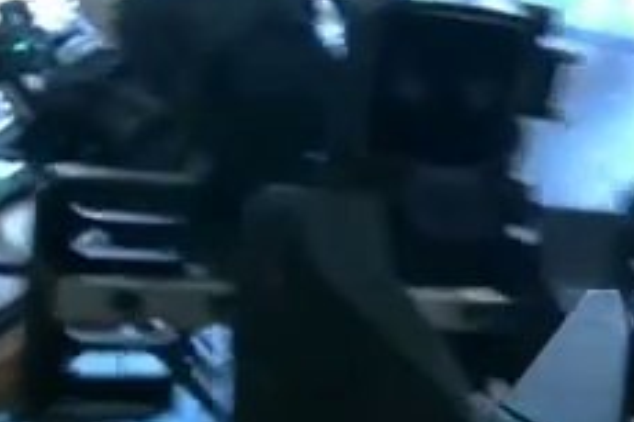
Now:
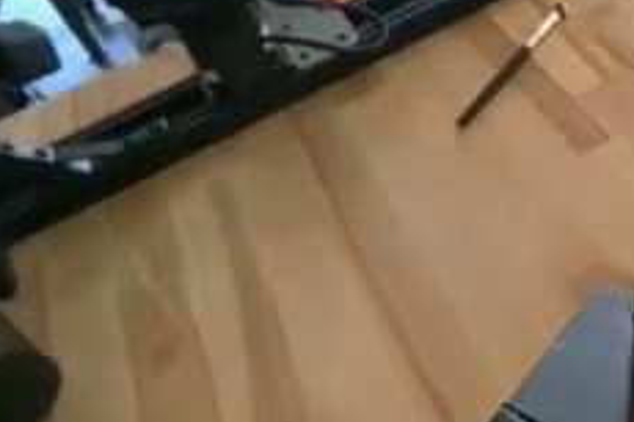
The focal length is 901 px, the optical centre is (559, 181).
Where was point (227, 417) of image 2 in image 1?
out of view
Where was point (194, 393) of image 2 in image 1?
out of view
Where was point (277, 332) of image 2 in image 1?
out of view
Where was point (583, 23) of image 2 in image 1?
out of view
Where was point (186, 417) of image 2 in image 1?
out of view
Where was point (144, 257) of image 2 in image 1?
out of view
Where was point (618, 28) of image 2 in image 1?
out of view
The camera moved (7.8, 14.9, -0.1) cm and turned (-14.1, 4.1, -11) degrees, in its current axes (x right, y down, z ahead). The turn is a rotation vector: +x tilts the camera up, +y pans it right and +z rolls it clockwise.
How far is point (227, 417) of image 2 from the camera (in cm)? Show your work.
Match in image 1: out of view, so can't triangulate
Depth by eye ≈ 46.1 cm
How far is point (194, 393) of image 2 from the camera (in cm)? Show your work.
Match in image 1: out of view, so can't triangulate
Depth by eye ≈ 47.9 cm
